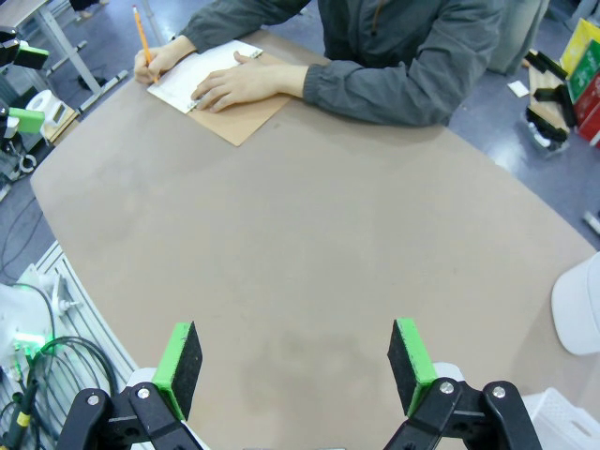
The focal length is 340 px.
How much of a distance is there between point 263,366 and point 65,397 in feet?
1.58

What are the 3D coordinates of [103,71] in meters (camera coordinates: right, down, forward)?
(-1.452, -1.207, 2.025)

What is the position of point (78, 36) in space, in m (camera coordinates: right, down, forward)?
(-2.137, -1.917, 2.376)

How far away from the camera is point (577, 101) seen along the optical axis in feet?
4.86

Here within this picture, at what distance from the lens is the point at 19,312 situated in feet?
1.67

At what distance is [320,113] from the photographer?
21.44 inches

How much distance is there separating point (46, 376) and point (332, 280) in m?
0.63

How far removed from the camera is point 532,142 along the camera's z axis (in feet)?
5.05

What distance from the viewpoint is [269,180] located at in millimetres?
501

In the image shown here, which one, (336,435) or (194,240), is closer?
(336,435)

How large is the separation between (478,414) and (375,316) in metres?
0.34

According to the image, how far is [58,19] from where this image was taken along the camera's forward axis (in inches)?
106.04

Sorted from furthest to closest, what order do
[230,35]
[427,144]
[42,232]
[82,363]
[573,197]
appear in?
[42,232] → [573,197] → [230,35] → [82,363] → [427,144]

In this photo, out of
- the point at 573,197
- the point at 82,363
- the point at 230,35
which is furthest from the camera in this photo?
the point at 573,197

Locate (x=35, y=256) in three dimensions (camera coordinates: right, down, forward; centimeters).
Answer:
(-146.3, 11.9, 147.8)

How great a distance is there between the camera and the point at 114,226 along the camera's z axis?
19.45 inches

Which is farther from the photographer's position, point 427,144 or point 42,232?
point 42,232

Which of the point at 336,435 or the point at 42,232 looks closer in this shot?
the point at 336,435

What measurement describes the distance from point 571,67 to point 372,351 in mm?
2638

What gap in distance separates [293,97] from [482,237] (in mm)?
386

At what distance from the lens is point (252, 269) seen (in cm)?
45.0

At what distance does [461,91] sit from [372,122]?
0.16 meters

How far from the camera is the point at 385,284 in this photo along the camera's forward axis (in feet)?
1.41
